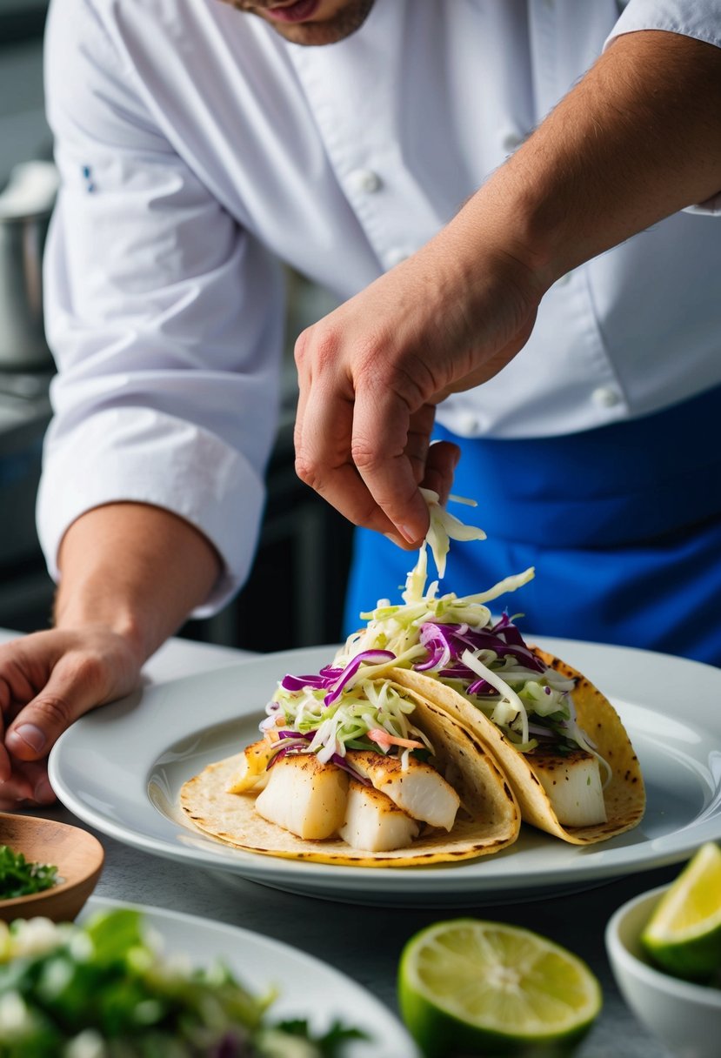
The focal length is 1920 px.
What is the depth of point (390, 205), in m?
1.09
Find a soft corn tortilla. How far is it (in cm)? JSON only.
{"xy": [428, 847], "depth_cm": 80.0}
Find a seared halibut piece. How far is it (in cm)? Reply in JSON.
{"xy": [410, 786], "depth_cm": 81.1}
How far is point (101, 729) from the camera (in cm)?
89.2
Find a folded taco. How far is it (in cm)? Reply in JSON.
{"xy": [510, 701], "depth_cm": 84.6}
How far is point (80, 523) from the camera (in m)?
1.08
